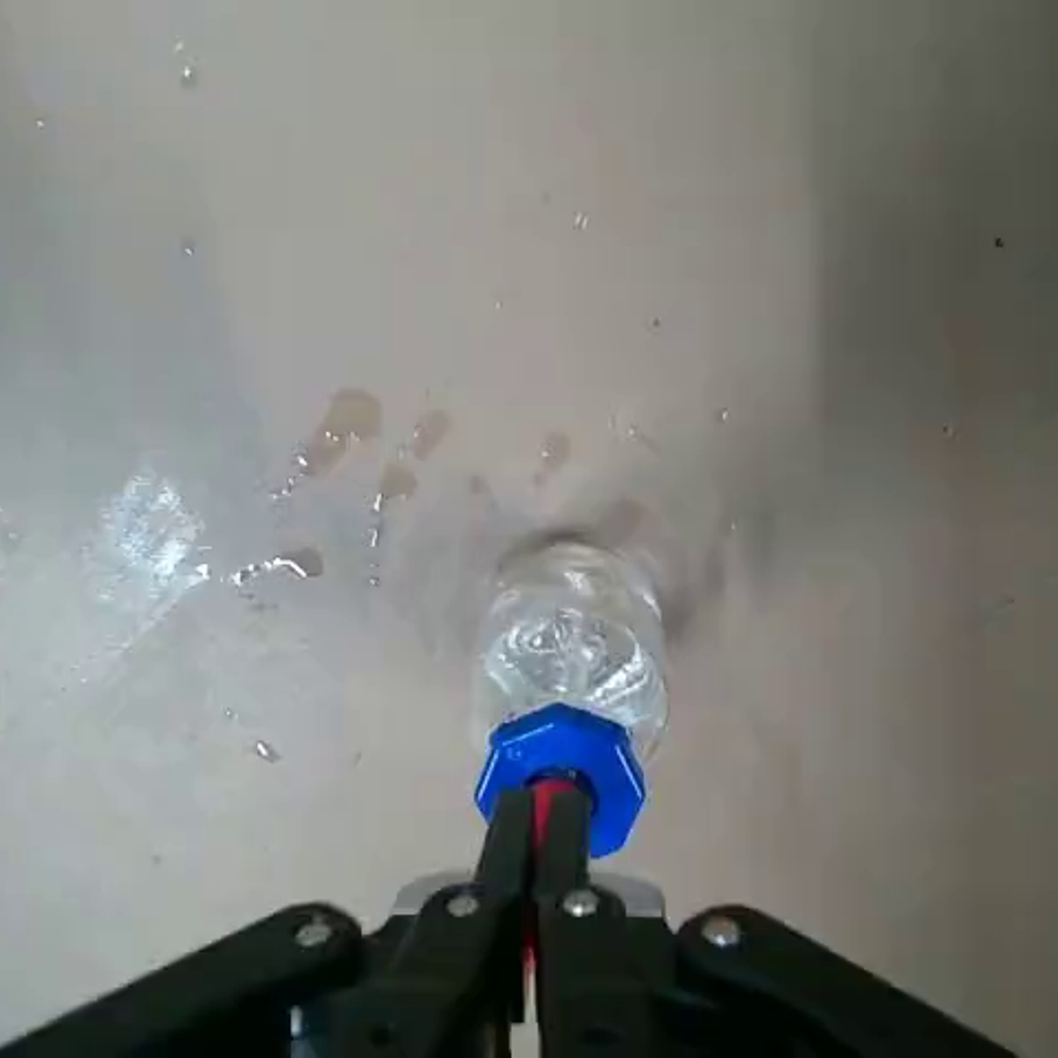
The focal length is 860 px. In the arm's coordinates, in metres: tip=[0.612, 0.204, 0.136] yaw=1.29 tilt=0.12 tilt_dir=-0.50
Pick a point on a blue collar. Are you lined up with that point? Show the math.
Blue collar: pixel (560, 761)
Where the gripper would land: (555, 773)
Error right in the picture ≈ 0.001 m
Error up in the picture ≈ 0.003 m
Picture right, in the arm's axes = (cos(yaw), sin(yaw)) = (cos(1.29), sin(1.29)) = (0.277, 0.961)
Picture up, in the arm's axes = (-sin(yaw), cos(yaw)) = (-0.961, 0.277)
Move = error right × picture right + error up × picture up = 0.001 × (0.277, 0.961) + 0.003 × (-0.961, 0.277) = (-0.003, 0.002) m
New position = tip + move = (0.612, 0.204) + (-0.003, 0.002) = (0.609, 0.206) m
Distance to move = √((-0.003)² + 0.002²) = 0.004 m
Lined up (within 0.02 m)? 0.004 < 0.02, so yes
